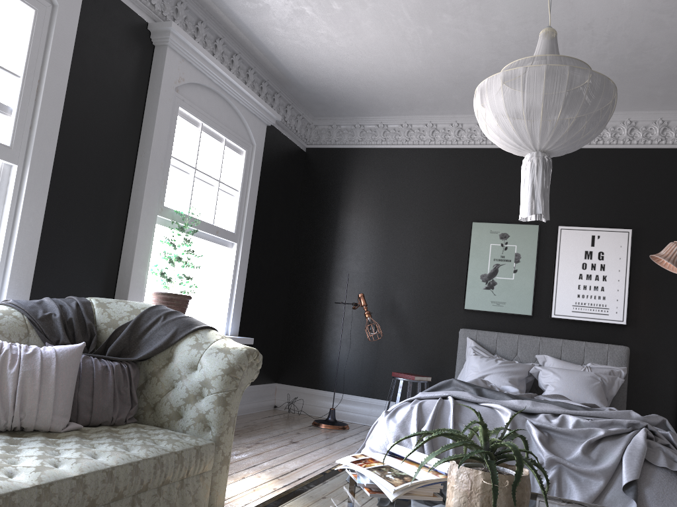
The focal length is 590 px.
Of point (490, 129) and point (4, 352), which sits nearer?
point (4, 352)

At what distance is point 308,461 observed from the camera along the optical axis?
488cm

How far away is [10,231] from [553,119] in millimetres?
3322

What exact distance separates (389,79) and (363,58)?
0.53m

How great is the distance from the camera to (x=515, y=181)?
22.9ft

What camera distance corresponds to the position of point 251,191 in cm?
644

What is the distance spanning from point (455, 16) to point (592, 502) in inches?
155

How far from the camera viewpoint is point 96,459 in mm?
2505

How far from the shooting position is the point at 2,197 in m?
3.69

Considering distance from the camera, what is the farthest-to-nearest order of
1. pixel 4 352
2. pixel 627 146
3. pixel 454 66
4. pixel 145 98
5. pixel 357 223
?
pixel 357 223 → pixel 627 146 → pixel 454 66 → pixel 145 98 → pixel 4 352

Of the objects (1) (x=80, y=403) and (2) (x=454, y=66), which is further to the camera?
(2) (x=454, y=66)

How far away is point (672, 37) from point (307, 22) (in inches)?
126

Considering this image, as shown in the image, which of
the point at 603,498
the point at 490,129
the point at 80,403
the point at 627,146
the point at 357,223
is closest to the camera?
the point at 80,403

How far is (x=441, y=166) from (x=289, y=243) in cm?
220

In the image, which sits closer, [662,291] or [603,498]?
[603,498]

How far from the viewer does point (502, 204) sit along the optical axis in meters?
7.01

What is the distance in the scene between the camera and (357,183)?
303 inches

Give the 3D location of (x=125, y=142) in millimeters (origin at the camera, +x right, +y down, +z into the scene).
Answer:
(-1726, -994, 4760)

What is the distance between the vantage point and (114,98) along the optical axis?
4608 millimetres

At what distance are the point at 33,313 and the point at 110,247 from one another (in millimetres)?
1473

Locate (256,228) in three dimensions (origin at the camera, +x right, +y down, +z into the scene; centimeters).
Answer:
(-96, -44, 690)

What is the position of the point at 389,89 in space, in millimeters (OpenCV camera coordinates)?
(581, -2021, 6730)

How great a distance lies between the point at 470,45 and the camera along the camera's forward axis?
5.52 m
